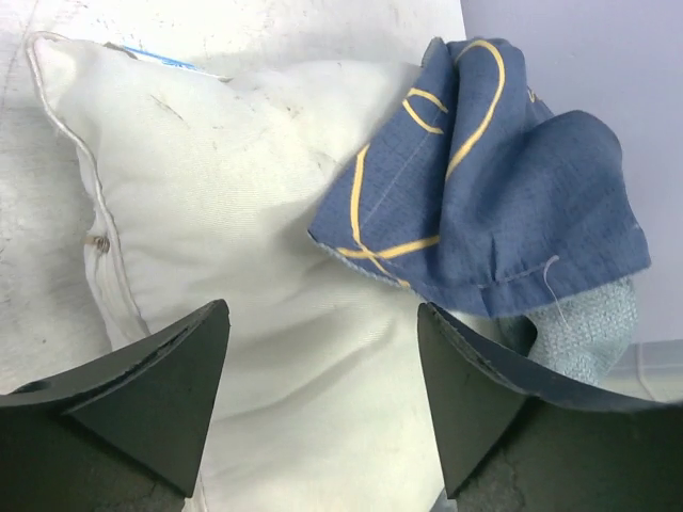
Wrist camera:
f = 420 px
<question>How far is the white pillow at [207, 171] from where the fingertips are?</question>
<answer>About 77 millimeters from the white pillow at [207, 171].</answer>
